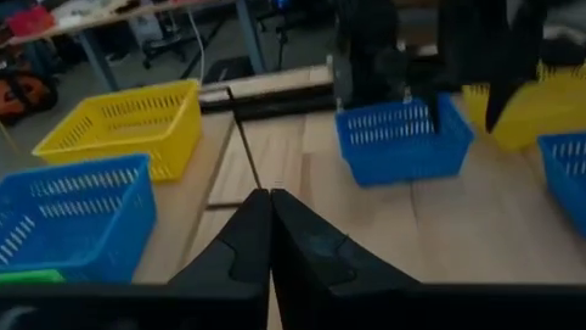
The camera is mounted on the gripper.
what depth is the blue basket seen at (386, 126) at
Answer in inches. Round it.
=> The camera is 22in from the blue basket seen at (386, 126).
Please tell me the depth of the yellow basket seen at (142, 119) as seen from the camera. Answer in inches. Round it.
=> 30in from the camera.
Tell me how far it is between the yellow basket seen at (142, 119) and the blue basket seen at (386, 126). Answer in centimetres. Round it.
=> Close to 45cm.
